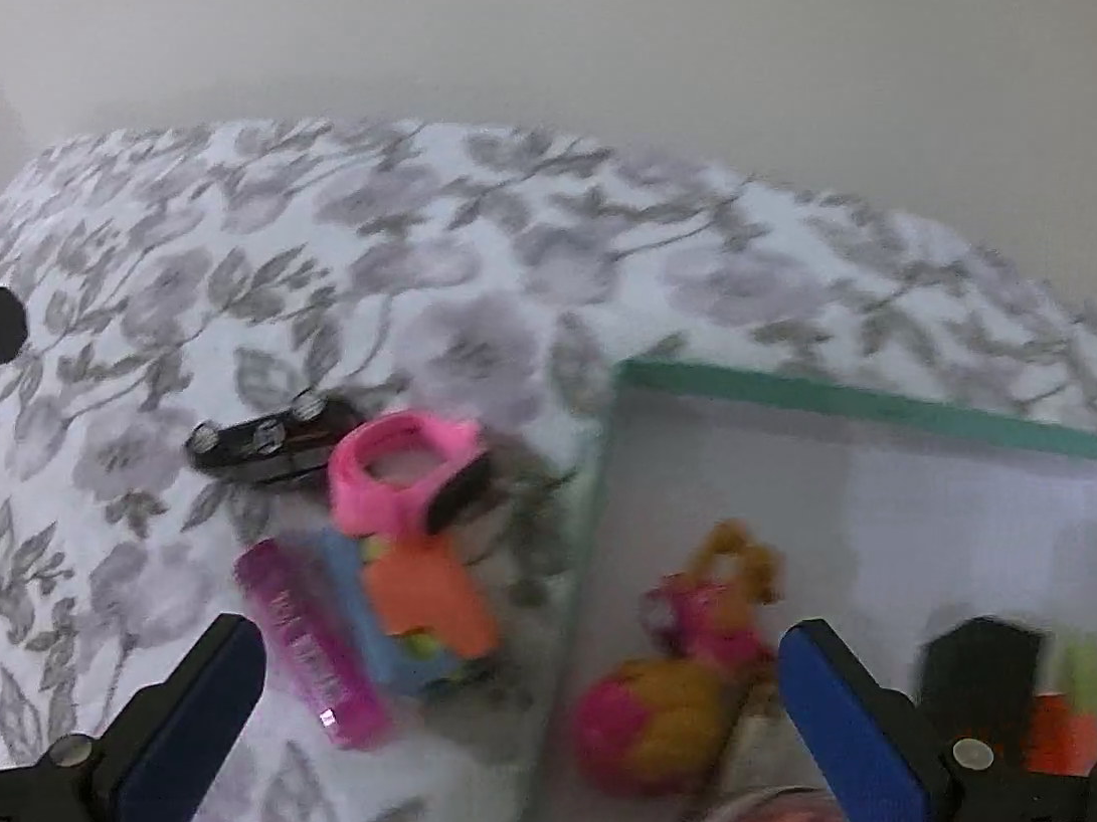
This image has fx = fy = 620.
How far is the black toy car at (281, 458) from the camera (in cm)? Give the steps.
Real size ≈ 2.8 cm
Edge pixels: (270, 414), (290, 489)
Size in the image = sqrt((290 - 270)^2 + (489 - 414)^2) = 78 px
Distance = focal length * real size / size in the image = 620 * 2.8 / 78 = 22.3 cm
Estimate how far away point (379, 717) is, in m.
0.174
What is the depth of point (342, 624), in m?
0.198
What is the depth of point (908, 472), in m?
0.202
